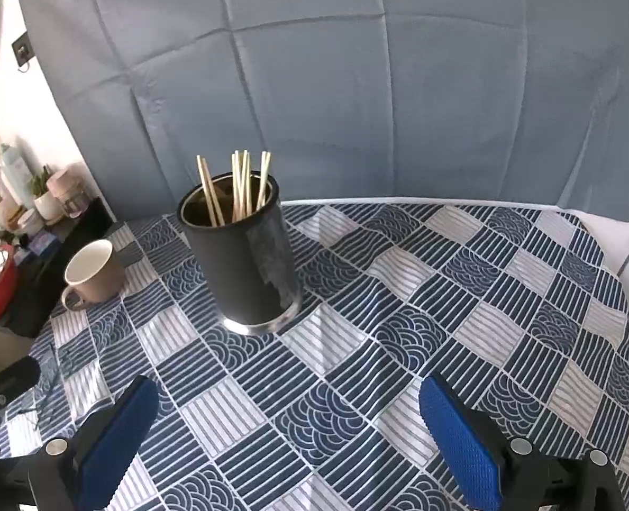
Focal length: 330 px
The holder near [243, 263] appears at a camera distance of 31.6 cm.
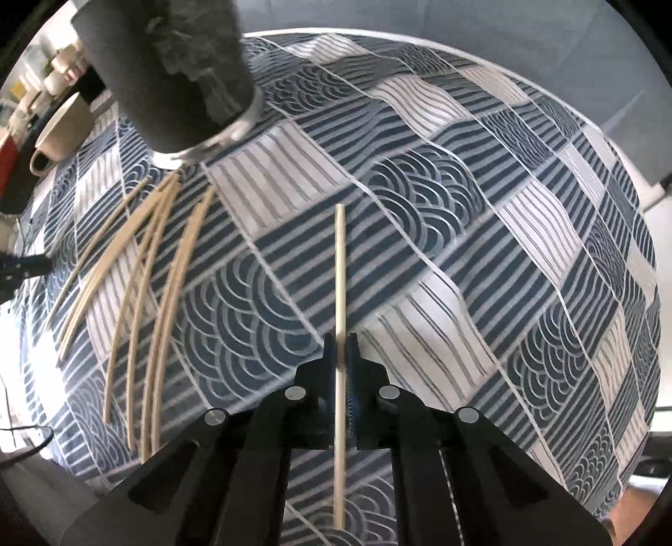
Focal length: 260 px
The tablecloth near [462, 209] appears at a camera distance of 15.0 cm.
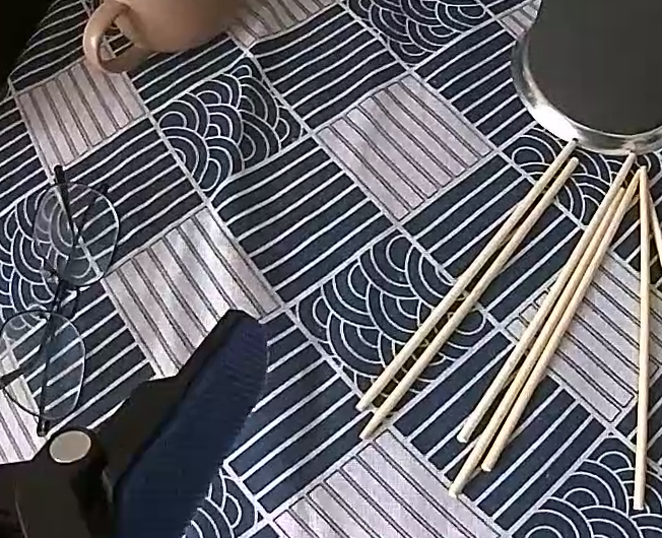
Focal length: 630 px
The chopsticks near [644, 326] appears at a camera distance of 29.2 cm.
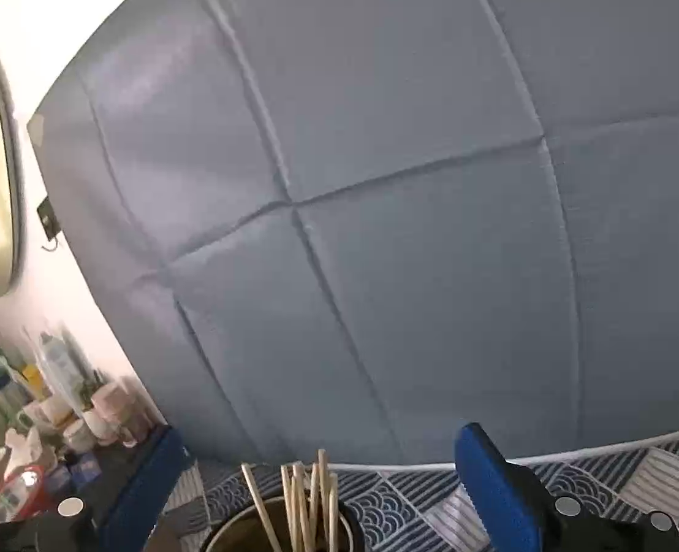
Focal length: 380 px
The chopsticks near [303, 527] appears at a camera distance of 19.3 cm.
